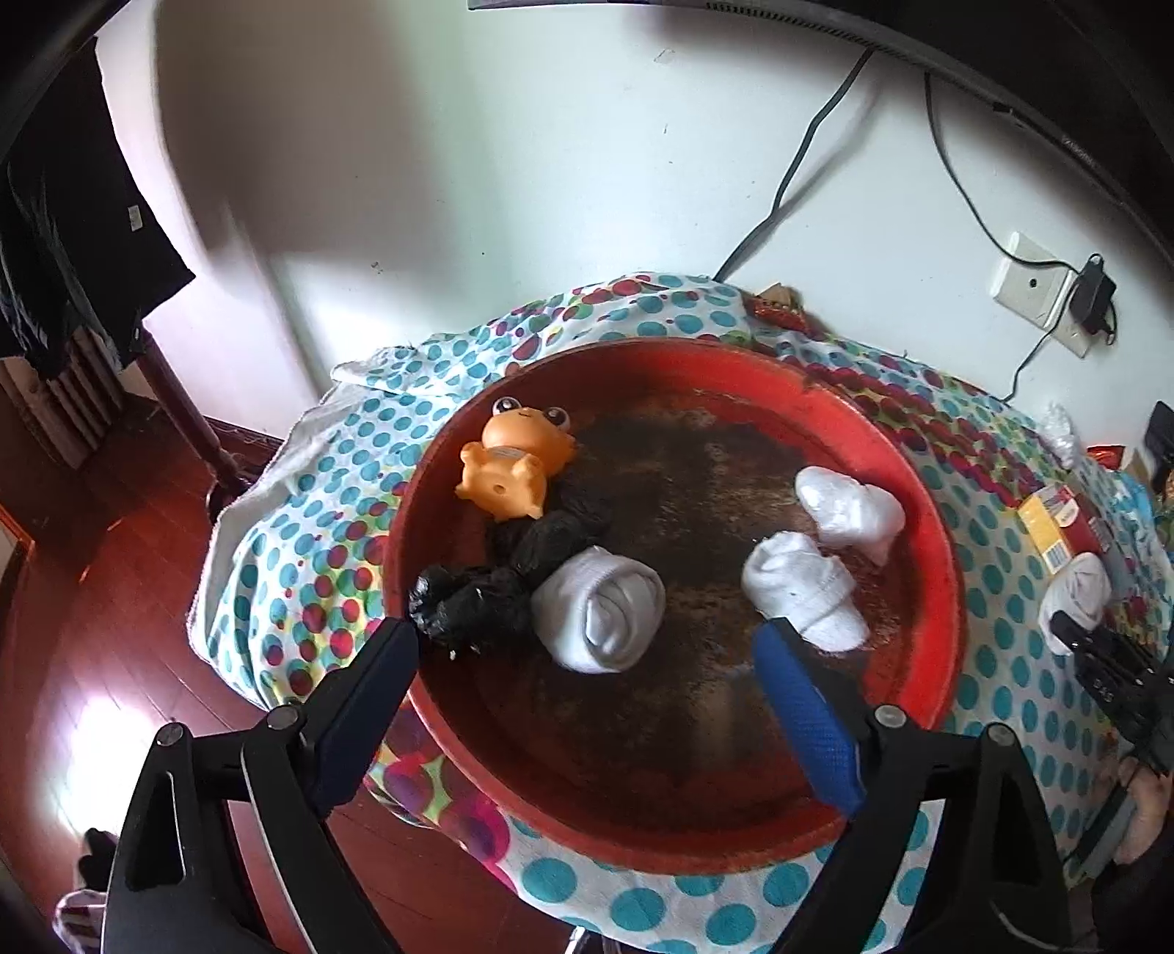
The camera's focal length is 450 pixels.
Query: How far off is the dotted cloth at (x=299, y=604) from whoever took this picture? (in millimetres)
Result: 332 millimetres
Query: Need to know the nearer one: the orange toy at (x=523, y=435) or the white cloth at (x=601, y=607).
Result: The white cloth
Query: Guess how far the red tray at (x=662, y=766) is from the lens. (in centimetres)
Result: 18.0 centimetres
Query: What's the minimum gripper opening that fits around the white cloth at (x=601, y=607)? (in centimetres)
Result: 5.6 centimetres
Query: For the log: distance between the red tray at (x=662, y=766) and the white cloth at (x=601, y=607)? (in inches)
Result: 3.3 inches
